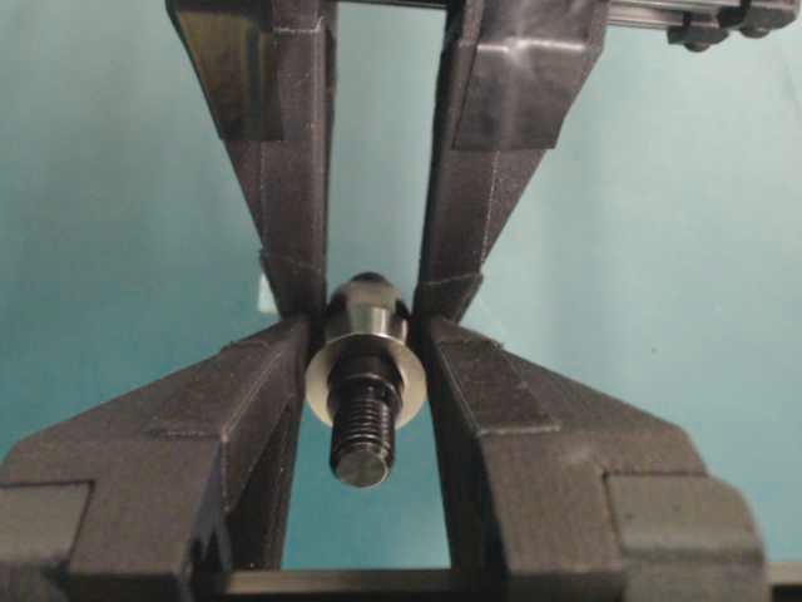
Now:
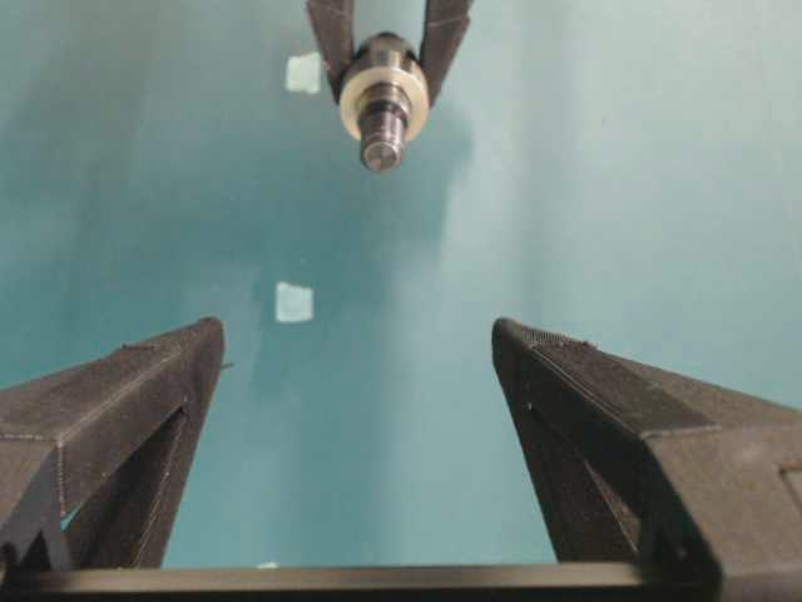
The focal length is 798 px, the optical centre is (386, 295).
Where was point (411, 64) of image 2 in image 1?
[402, 326]
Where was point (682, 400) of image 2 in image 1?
on the gripper
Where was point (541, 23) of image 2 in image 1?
[557, 208]
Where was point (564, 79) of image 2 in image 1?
[586, 279]
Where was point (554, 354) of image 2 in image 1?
on the gripper
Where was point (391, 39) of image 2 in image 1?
[377, 285]
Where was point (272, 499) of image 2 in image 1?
out of view
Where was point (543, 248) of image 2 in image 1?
hidden
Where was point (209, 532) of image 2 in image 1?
out of view
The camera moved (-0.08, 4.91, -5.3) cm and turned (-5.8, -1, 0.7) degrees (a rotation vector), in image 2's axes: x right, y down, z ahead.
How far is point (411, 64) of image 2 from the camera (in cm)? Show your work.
In image 1: (402, 326)
Lens distortion: small
Corrected for the turn = (402, 326) rotated by (5.8, 1, -0.7) degrees = (416, 245)
Parallax in y = 245 - 64 = 181 px
Pixels from centre = 245 - 295 = -50 px
Depth = (focal length * move down - pixels from centre * move ahead) / parallax = (798 * 4.91 - (-50) * (-5.3)) / 181 = (3918.18 - 265) / 181 = 3653.18 / 181 = 20.2 cm
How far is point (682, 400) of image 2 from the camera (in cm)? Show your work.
In image 1: it moves with the camera, so can't triangulate
Depth ≈ 9.6 cm
